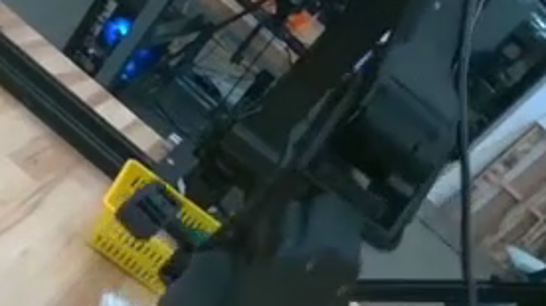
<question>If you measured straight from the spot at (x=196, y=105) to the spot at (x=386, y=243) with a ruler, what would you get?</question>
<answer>About 95.1 in.</answer>
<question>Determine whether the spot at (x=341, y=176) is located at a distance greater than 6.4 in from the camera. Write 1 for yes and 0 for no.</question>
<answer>1</answer>
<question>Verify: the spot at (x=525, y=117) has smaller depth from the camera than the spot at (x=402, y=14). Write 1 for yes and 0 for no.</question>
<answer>0</answer>
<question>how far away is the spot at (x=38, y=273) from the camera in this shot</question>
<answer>About 20.6 in.</answer>
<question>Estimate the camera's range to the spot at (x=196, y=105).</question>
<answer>About 108.8 in.</answer>
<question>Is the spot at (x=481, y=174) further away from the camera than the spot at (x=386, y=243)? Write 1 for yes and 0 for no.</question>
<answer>1</answer>
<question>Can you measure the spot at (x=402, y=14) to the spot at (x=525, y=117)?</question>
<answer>About 170.7 in.</answer>
